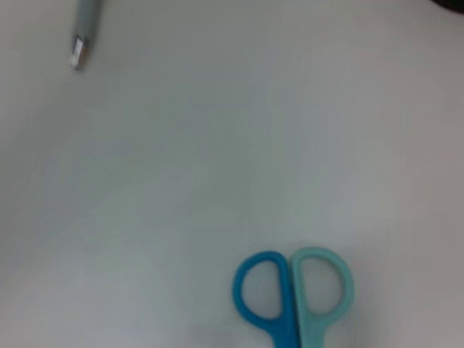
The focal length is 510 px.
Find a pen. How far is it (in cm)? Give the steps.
Location: (84, 33)
Endpoints: (73, 32), (95, 36)
Size in the image = √((95 − 73)² + (36 − 32)²) = 22 px
True size ≈ 1.2 cm
Distance = focal length × true size / size in the image = 510 × 1.2 / 22 = 27.8 cm
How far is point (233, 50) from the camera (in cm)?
26.3
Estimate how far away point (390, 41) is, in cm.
25.3
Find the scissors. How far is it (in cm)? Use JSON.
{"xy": [296, 331], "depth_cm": 22.7}
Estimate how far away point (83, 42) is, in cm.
26.7
